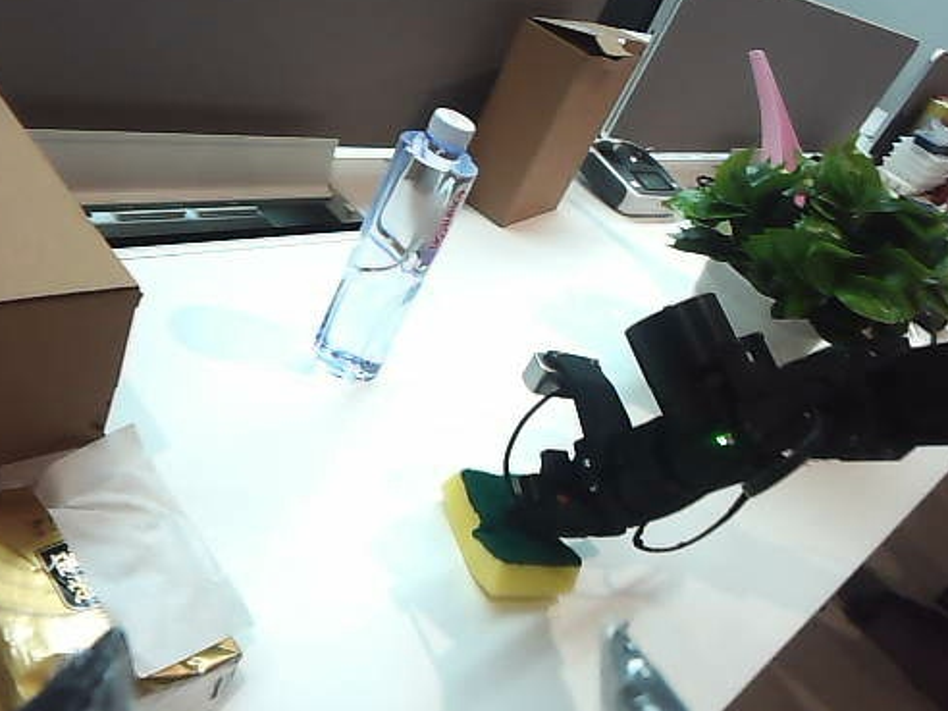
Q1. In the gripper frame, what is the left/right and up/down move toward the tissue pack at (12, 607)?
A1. 18.7 cm left, 22.5 cm down

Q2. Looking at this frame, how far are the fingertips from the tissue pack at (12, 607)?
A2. about 36.2 cm

